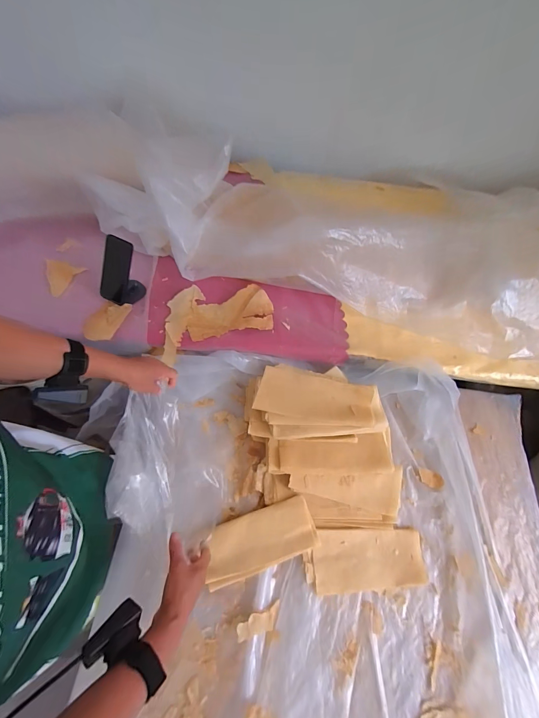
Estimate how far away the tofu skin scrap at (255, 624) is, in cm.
63.2
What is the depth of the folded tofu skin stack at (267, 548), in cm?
69.1
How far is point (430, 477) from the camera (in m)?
0.79
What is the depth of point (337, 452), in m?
0.73
